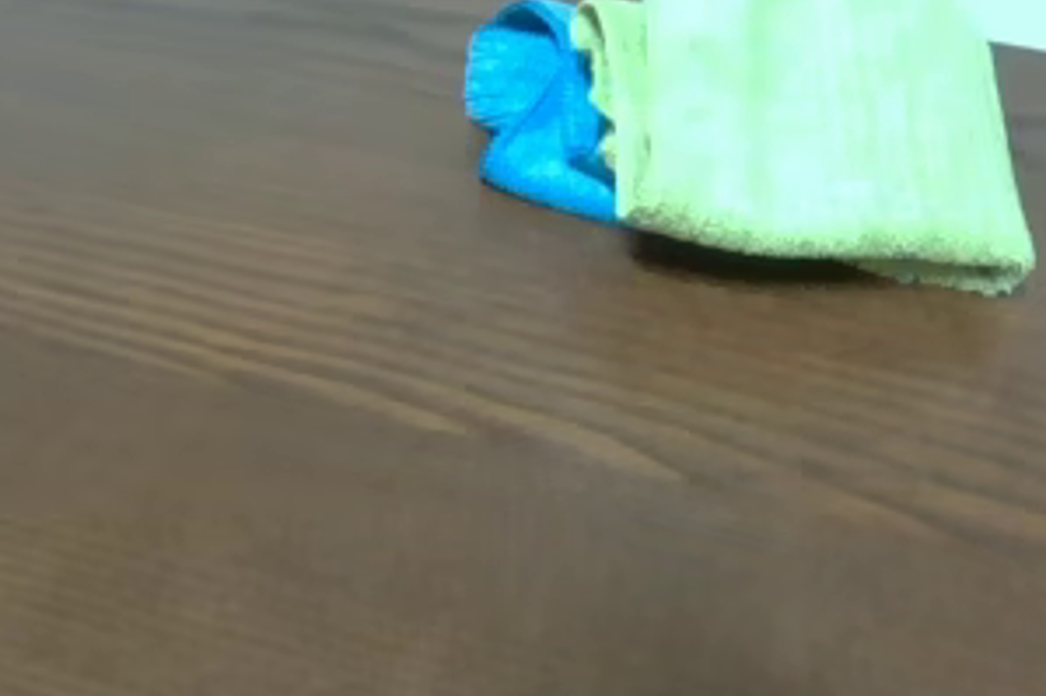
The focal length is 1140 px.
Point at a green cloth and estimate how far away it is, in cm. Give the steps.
Position in the image: (792, 89)
Opposite edges: (595, 82), (1006, 146)
Span in pixels = sqrt((1006 - 595)^2 + (146 - 82)^2) = 416 px
Real span ≈ 14.5 cm
Distance = focal length * real span / span in pixels = 1140 * 14.5 / 416 = 39.7 cm
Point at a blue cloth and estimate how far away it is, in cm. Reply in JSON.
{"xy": [526, 89], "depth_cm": 43.4}
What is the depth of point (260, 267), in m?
0.39
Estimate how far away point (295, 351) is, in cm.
35.8
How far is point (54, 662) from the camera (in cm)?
27.0
